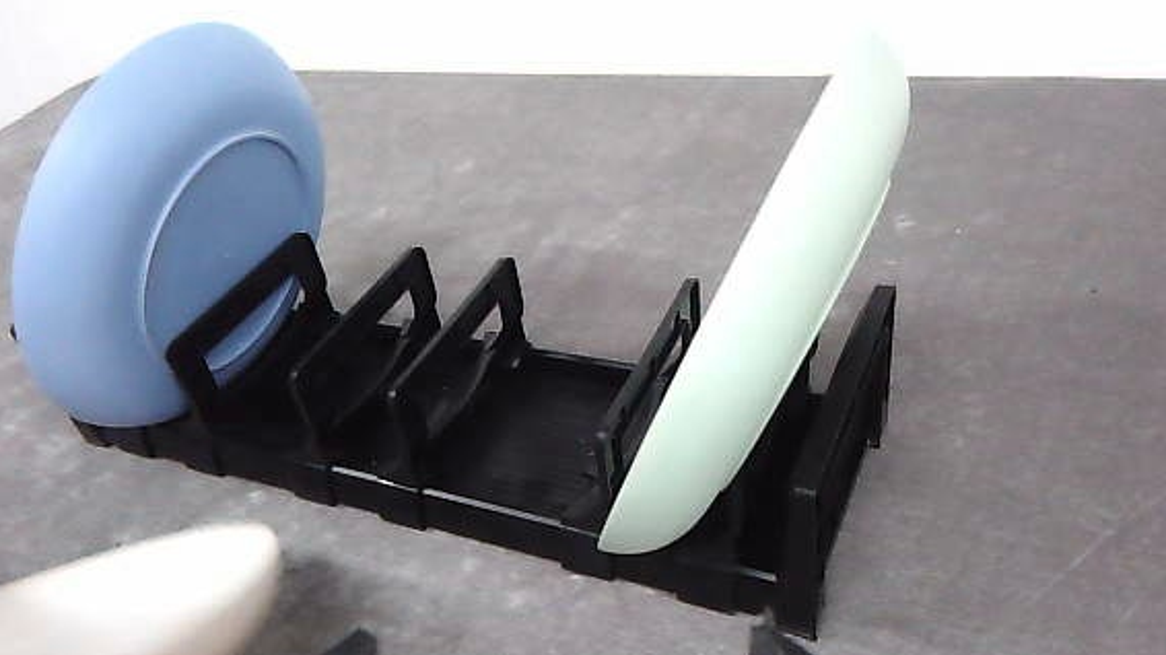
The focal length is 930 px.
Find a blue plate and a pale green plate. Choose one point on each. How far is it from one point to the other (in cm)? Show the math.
Blue plate: at (174, 223), depth ≈ 40.6 cm
Pale green plate: at (769, 295), depth ≈ 24.4 cm
Gap in the image plane ≈ 22.9 cm
Depth gap = 40.6 − 24.4 = 16.2 cm
Straight-line distance = √(gap in the image plane² + depth gap²) = √(22.9² + 16.2²) = 28.1 cm
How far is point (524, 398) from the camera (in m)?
0.472
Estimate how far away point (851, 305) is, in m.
0.490
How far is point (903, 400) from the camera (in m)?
0.432
